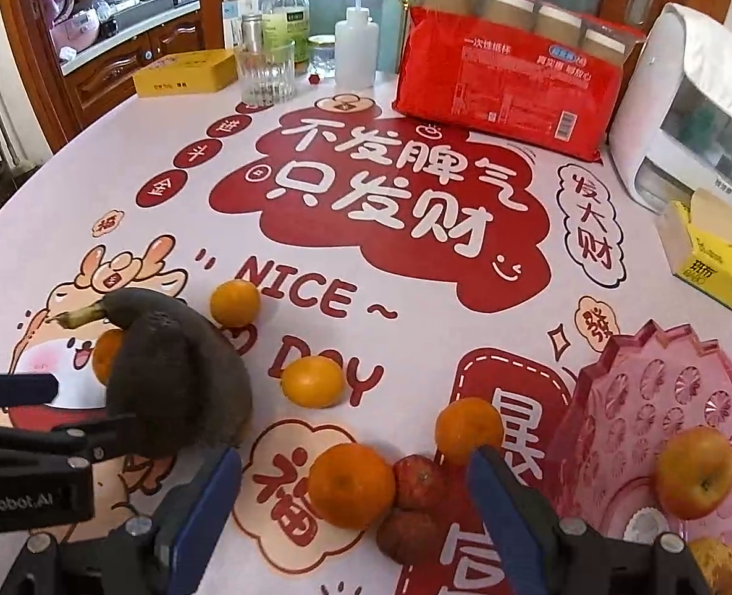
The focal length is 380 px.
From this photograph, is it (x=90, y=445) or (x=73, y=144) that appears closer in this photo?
(x=90, y=445)

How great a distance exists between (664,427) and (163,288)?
39.3 centimetres

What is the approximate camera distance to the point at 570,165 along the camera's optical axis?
424 millimetres

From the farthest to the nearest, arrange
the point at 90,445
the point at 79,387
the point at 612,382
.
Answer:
the point at 79,387, the point at 612,382, the point at 90,445

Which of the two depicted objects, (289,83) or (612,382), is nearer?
(612,382)

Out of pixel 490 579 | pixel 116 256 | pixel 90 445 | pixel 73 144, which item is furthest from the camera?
pixel 73 144

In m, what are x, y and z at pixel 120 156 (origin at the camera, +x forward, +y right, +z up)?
(0.387, -0.309, 0.193)

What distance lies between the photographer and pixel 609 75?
33.5cm

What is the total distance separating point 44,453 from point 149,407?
0.261 ft

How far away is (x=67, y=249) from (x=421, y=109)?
1.399 feet

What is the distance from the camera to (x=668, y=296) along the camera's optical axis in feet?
1.00

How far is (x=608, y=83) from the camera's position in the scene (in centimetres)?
34.1

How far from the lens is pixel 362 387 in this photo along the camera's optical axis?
9.00 inches

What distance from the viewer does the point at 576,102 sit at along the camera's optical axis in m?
0.37

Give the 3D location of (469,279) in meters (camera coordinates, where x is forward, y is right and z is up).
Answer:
(0.287, 0.081, 0.015)

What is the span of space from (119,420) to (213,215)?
211 mm

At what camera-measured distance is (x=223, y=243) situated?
294mm

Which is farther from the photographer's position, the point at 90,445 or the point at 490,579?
the point at 490,579

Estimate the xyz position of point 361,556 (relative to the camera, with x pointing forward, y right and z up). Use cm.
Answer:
(16.8, -0.1, -13.8)

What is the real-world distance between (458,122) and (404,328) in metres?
0.31

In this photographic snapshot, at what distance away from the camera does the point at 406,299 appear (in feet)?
0.89

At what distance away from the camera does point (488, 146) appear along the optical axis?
0.42 m

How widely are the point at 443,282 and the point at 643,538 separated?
24.6 cm
